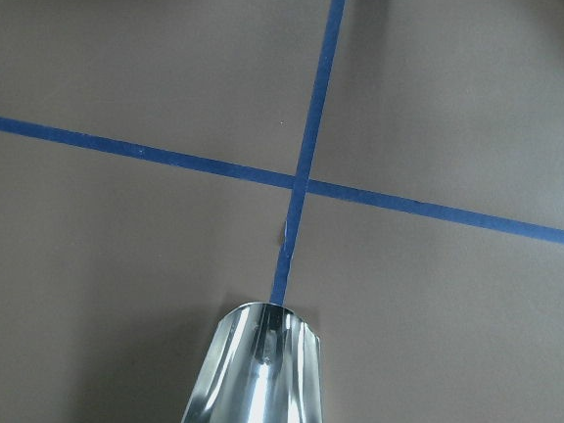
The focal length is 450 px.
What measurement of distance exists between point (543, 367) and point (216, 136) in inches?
11.68

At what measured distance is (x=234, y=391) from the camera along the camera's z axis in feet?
0.997

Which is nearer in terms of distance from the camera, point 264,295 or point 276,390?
point 276,390

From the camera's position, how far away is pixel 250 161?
13.05 inches

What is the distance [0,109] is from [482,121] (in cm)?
35.3

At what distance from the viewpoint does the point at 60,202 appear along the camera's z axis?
0.324m

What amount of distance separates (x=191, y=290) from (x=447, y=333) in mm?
191

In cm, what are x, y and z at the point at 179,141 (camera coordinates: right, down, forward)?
(-7.5, -5.1, 32.9)

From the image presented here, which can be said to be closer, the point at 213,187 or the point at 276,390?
the point at 276,390

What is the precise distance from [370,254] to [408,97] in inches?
4.70

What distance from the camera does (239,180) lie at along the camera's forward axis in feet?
1.085

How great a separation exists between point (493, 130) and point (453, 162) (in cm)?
3.8

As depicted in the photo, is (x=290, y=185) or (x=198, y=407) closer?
(x=198, y=407)

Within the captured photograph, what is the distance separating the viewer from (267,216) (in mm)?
331

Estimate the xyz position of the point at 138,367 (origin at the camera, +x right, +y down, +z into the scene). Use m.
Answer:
(-0.104, 0.113, 0.325)

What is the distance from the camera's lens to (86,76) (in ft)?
1.072

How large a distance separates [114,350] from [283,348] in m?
0.123

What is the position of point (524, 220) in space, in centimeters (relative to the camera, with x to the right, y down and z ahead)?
(18.0, 0.7, 34.1)

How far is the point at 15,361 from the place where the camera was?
12.62 inches

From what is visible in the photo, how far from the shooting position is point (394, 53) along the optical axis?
33.8 centimetres

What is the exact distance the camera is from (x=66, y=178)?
12.79 inches
